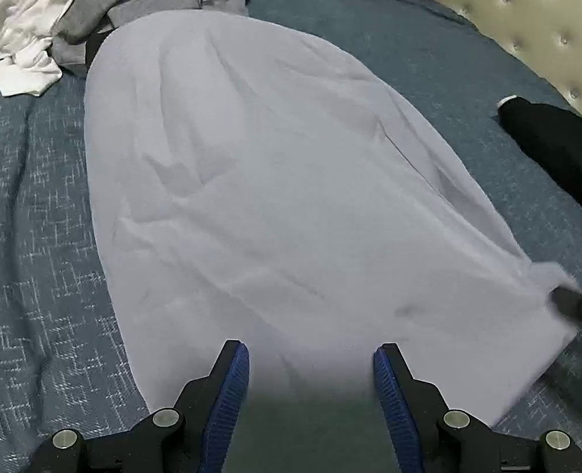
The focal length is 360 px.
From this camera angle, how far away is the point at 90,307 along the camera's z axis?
170 mm

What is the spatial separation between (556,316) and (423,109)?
0.324 meters

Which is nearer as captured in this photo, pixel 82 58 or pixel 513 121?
pixel 82 58

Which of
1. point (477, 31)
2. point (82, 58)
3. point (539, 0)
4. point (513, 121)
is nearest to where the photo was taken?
point (82, 58)

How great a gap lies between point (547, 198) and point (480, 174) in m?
0.110

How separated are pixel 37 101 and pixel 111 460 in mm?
323

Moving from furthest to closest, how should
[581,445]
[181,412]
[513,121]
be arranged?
[513,121]
[581,445]
[181,412]

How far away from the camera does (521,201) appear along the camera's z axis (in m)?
0.336

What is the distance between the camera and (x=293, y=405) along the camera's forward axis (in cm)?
11.5

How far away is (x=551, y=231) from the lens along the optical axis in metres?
0.316

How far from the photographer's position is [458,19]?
29.85 inches

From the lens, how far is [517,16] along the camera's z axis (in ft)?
2.099

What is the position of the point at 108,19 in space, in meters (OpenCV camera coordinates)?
(-0.199, -0.235, 0.293)

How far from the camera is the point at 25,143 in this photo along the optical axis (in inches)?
8.44

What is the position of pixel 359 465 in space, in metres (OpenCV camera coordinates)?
(0.024, 0.084, 0.109)

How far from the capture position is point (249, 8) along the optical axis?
0.494m

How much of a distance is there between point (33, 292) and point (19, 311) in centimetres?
1.4

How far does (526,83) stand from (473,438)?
813 millimetres

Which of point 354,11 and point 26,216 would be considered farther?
point 354,11

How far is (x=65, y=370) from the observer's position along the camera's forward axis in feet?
0.481

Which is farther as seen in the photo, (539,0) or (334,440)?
(539,0)

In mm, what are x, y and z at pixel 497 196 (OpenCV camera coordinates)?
(218, -45, 331)

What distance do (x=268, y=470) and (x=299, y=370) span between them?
0.131 feet
